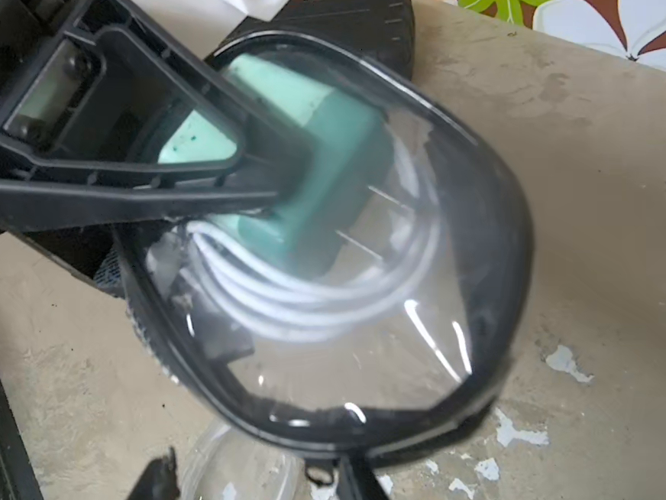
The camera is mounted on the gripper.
Input: How far into the scene is the mint green plug at (322, 150), counting from the camera in centimeters?
Output: 11.5 centimetres or so.
Input: need distance the spot at pixel (640, 348) to the mint green plug at (322, 150)
Answer in centimeters.
Output: About 40.0 centimetres apart.
Input: How far back from the lens is the spot at pixel (43, 54) in centimeters?
Output: It's 12.0 centimetres away.
Input: Which lies at a shorter distance from the camera: the spot at pixel (284, 333) or the spot at pixel (540, 68)?
Output: The spot at pixel (284, 333) is nearer.
Input: how far between the spot at pixel (611, 426) and the spot at pixel (284, 333)
Answer in centimeters.
Output: About 36.9 centimetres, straight-line.
Input: In terms of distance from the camera, does the spot at pixel (143, 206) exceed the spot at pixel (21, 351)? (Y/N)
Output: N
Input: From where this photo was taken, how far away is the spot at pixel (640, 348) in centimeters?
Output: Approximately 43.4 centimetres.
